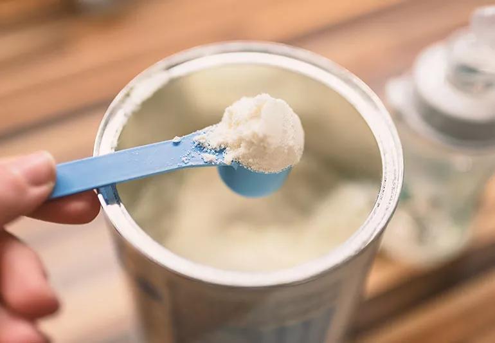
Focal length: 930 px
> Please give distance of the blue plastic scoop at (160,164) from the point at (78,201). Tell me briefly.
4.2 cm
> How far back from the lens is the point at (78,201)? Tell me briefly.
About 37.6 cm.
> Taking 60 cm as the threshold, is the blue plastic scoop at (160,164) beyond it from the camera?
No
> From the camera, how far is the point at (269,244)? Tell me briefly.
Close to 46.0 cm.
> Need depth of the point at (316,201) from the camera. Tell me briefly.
About 47.2 cm from the camera.
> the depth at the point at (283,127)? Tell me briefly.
Approximately 35.3 cm.
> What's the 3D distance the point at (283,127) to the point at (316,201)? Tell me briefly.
I get 12.5 cm.
